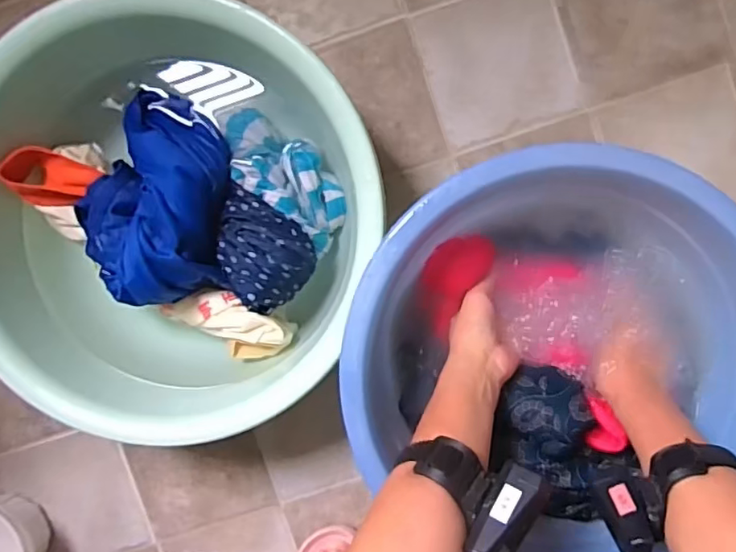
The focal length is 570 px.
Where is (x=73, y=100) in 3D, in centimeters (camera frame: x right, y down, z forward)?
(-27.6, -16.4, 58.5)

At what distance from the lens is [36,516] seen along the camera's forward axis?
2.160 feet

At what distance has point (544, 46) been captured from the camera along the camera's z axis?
0.593m

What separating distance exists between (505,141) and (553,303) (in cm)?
19.0

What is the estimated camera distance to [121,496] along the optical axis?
66.0cm

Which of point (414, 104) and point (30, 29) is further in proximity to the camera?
point (414, 104)

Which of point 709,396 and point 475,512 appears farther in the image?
point 709,396

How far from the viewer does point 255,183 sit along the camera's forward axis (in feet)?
1.856

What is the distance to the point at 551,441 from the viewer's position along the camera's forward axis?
48.8cm

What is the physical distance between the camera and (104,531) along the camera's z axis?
662mm

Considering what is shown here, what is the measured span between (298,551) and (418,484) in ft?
1.043

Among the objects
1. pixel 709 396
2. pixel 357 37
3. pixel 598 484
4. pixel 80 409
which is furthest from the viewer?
pixel 357 37

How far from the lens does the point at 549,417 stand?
487 mm

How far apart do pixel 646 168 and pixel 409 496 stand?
1.027 feet

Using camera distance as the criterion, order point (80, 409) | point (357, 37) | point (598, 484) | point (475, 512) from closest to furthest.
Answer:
point (475, 512), point (598, 484), point (80, 409), point (357, 37)

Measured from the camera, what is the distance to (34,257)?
596mm

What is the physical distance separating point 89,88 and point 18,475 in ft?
1.431

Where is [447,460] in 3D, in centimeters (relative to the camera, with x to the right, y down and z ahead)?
(5.7, 12.9, 38.6)

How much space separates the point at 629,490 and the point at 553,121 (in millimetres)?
377

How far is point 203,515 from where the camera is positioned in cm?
65.2

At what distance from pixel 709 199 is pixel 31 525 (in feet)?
2.440

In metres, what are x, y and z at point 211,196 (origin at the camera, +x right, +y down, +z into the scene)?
(-0.148, -0.075, 0.577)
